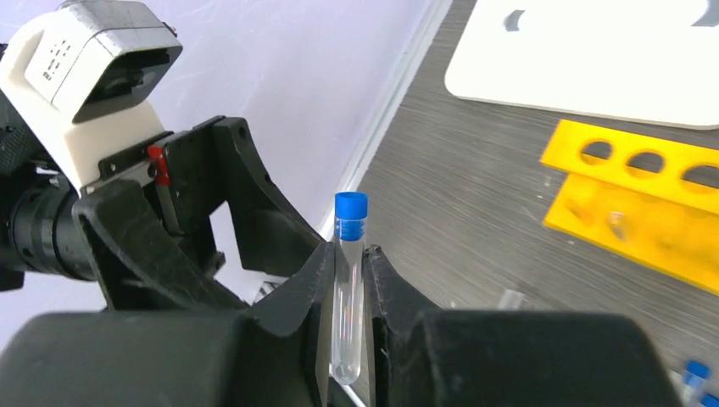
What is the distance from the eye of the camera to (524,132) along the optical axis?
405 mm

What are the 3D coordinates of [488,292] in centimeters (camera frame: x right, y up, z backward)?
(14.2, -9.0, -38.8)

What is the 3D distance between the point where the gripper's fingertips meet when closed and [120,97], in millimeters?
116

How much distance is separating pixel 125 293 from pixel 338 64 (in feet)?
1.58

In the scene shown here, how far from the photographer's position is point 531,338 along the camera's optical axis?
32 mm

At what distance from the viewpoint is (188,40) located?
1.391 ft

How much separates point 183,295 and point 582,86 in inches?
16.16

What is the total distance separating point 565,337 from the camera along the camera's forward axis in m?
0.03

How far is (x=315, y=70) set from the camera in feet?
1.75

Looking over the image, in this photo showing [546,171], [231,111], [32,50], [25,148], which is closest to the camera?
[32,50]

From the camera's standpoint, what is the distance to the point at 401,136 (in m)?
0.52

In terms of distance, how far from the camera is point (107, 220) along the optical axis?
12.5 centimetres

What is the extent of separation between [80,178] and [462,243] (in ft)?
1.20

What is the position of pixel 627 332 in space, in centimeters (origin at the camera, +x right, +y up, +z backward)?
(2.5, -1.1, -3.3)

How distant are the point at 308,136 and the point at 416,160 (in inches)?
7.09

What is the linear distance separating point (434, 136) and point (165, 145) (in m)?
0.37

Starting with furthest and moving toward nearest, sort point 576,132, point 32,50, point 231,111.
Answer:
point 231,111, point 576,132, point 32,50

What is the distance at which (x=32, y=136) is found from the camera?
0.598 feet

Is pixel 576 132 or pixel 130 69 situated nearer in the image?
pixel 130 69

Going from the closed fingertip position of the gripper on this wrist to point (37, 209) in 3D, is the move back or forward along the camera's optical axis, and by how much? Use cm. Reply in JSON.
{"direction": "forward", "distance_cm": 2.8}

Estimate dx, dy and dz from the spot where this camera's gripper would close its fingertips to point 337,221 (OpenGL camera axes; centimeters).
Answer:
(-0.4, 1.3, 1.1)

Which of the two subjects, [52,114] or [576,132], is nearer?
[52,114]

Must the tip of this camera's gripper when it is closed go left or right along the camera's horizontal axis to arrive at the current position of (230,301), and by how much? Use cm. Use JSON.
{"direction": "left", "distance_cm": 5.0}

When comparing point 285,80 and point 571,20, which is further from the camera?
point 285,80

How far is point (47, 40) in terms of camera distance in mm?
131

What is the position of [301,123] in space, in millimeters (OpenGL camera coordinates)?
(-81, 128, -556)

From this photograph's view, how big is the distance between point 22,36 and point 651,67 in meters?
0.45
